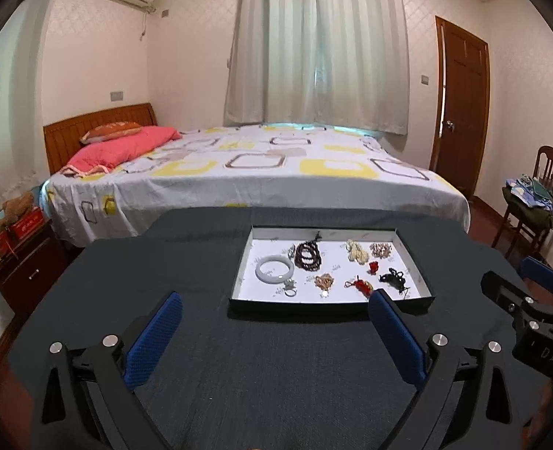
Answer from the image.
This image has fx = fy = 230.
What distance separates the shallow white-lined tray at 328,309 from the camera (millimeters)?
around 299 millimeters
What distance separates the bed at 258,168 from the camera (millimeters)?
around 757 millimeters
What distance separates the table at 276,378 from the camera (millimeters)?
around 233 millimeters
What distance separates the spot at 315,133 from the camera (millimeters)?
around 1554 millimeters
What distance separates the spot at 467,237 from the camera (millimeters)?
around 509 millimeters
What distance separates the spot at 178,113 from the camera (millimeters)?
around 1908 millimeters
